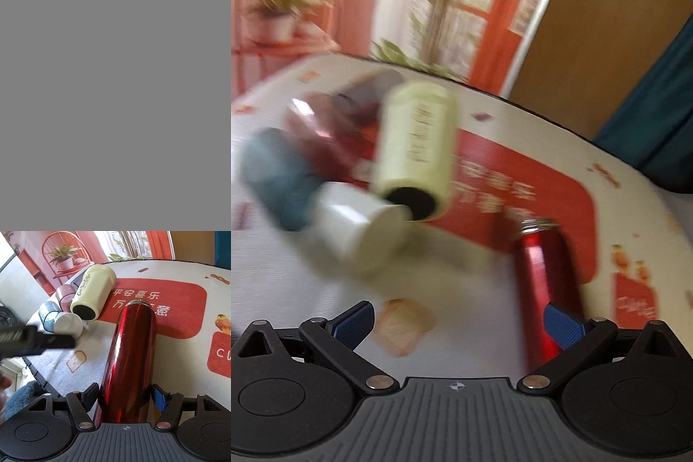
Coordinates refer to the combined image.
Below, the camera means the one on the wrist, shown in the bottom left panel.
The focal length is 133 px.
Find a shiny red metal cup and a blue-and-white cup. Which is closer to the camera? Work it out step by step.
Shiny red metal cup: at (131, 344), depth ~ 13.0 cm
Blue-and-white cup: at (60, 321), depth ~ 23.1 cm
Comparison: 13.0 < 23.1
Answer: shiny red metal cup
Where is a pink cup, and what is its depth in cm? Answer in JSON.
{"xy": [65, 297], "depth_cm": 29.5}
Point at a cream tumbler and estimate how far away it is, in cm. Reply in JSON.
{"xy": [94, 293], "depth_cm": 24.4}
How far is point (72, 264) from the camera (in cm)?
70.8
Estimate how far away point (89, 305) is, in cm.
23.8
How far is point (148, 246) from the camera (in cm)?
48.4
